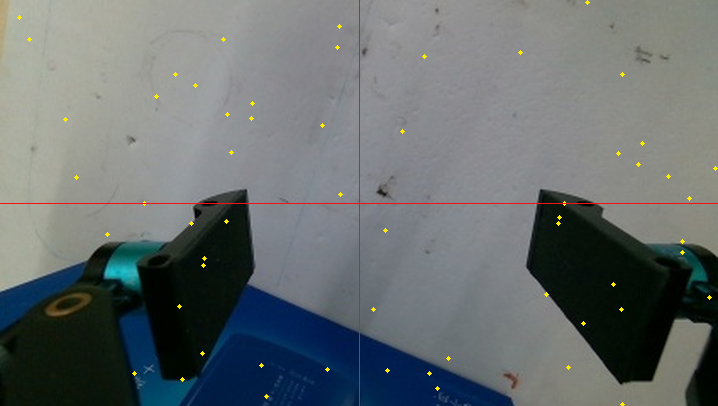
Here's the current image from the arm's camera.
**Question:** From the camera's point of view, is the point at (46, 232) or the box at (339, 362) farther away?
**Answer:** the point at (46, 232)

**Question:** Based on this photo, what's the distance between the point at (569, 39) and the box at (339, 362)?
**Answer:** about 20 cm

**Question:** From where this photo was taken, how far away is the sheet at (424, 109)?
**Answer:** about 20 cm

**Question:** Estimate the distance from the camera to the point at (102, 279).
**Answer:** about 7 cm

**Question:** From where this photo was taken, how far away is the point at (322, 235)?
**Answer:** about 22 cm

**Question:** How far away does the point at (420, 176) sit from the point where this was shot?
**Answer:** about 20 cm

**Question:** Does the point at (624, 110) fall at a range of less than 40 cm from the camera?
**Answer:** yes

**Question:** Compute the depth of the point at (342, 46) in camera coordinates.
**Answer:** about 20 cm

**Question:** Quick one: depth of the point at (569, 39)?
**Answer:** about 18 cm

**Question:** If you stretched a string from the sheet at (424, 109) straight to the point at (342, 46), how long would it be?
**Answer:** about 5 cm

